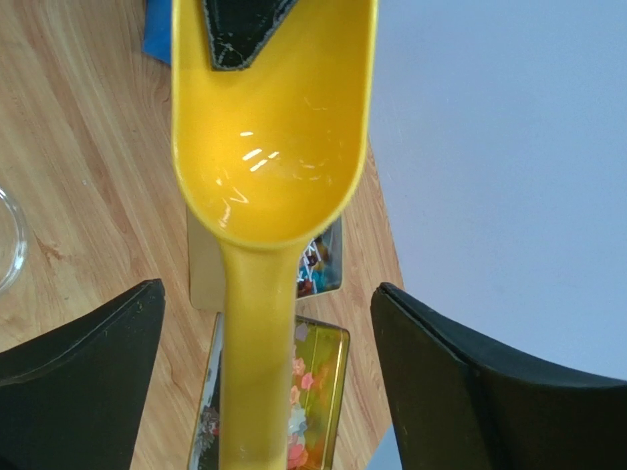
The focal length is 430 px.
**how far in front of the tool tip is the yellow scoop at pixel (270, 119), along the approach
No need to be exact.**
4 cm.

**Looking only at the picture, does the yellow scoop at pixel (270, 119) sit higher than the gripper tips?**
Yes.

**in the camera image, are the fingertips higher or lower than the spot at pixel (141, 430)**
Higher.

